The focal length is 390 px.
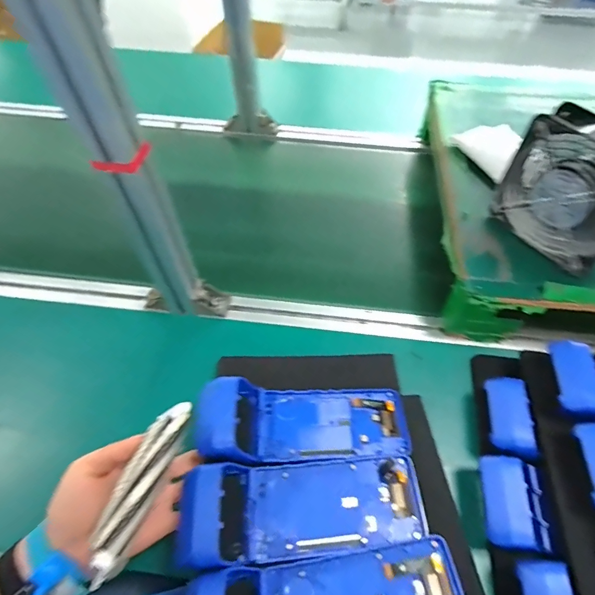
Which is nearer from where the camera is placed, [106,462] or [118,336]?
[106,462]

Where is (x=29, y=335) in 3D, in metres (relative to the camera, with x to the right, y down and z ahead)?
(-0.408, 0.058, 0.625)

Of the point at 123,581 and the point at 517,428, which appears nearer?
the point at 517,428

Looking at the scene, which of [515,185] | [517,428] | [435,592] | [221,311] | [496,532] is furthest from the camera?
[221,311]

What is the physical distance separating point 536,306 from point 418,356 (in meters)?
0.158

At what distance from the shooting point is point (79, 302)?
60.4cm

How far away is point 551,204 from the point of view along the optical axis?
452mm

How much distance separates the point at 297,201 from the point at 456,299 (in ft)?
1.229

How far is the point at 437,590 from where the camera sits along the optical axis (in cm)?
32.6

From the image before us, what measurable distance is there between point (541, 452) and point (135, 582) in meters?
0.514

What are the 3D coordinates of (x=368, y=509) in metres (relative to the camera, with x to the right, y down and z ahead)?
(0.072, 0.213, 0.394)

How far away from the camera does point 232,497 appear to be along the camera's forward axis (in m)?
0.402

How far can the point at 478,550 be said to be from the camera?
41.3cm

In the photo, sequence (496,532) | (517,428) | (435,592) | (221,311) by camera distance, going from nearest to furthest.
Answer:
(435,592), (496,532), (517,428), (221,311)

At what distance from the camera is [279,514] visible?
39.2 centimetres

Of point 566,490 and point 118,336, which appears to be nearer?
point 566,490

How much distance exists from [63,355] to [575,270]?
29.35 inches

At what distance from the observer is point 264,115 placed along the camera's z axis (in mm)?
834

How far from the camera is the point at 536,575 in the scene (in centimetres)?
34.9

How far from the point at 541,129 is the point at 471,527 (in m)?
0.446

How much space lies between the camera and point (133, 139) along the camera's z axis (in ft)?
1.320

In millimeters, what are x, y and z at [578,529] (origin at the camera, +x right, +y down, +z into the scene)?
(281, 231, 380)

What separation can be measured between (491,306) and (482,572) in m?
0.284
